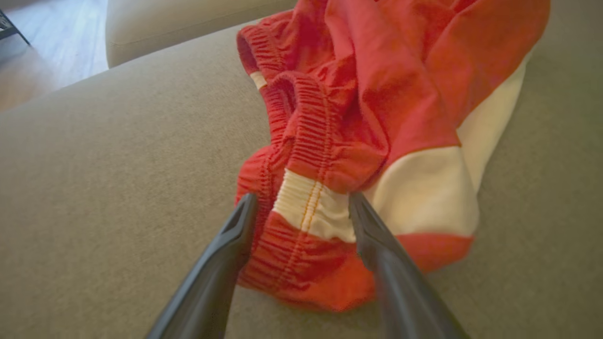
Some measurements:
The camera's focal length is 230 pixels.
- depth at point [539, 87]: 18.2 cm
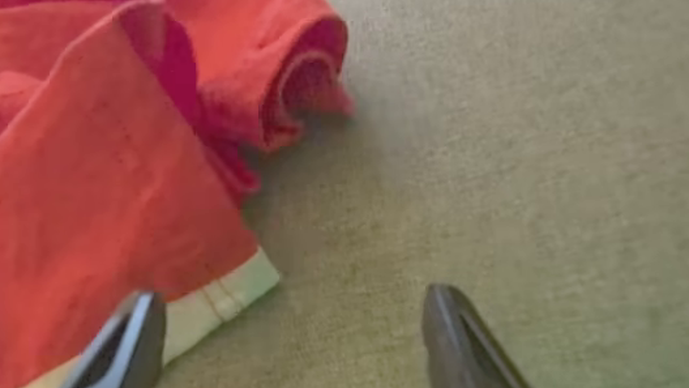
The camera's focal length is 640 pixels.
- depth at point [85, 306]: 13.8 cm
